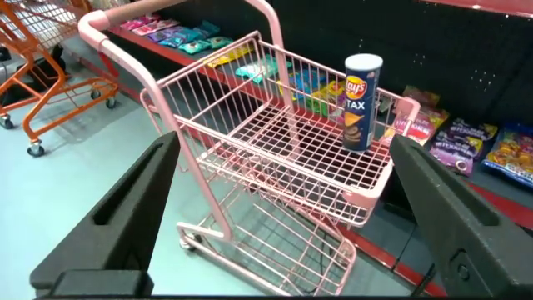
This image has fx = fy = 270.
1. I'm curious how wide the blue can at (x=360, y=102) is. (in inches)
2.3
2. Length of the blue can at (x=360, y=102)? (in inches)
8.3
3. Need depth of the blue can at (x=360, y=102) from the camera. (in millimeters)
540
